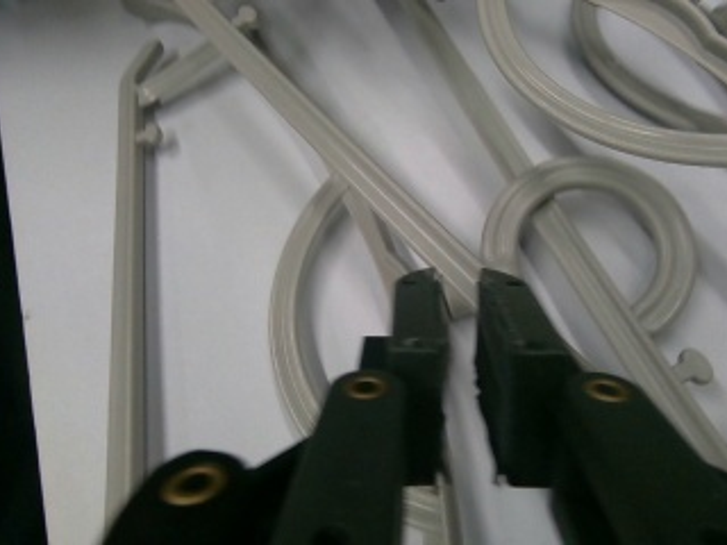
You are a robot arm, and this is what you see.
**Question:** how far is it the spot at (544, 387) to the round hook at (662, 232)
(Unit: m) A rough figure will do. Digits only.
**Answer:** 0.10

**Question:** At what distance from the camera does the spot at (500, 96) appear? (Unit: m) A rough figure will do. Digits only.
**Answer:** 0.19

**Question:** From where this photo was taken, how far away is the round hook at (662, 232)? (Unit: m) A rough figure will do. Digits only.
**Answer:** 0.15

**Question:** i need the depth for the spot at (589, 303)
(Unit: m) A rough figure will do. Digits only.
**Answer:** 0.14

